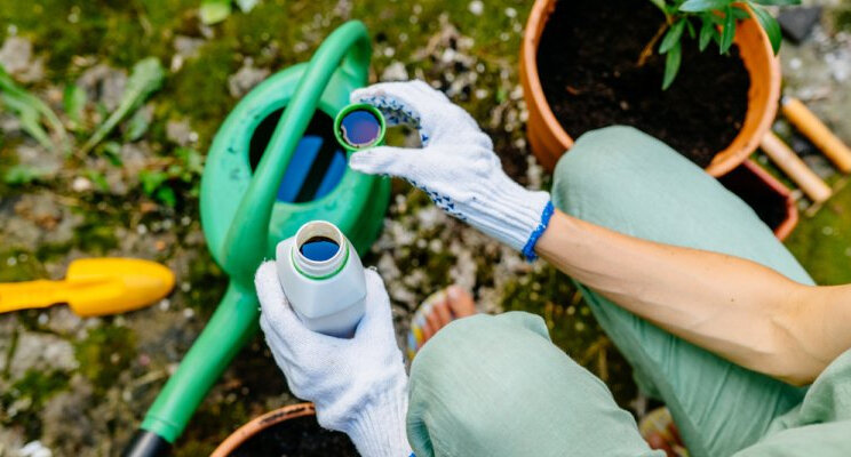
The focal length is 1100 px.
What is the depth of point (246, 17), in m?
1.229
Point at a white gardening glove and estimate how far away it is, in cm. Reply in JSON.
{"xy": [452, 163], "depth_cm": 93.5}
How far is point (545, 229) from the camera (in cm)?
95.1
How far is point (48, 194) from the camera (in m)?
1.189
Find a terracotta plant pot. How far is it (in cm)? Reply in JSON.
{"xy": [763, 197], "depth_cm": 113.6}
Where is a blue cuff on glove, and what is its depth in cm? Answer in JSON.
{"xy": [538, 233], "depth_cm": 95.1}
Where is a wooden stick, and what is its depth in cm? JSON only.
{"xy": [795, 168], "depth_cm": 120.5}
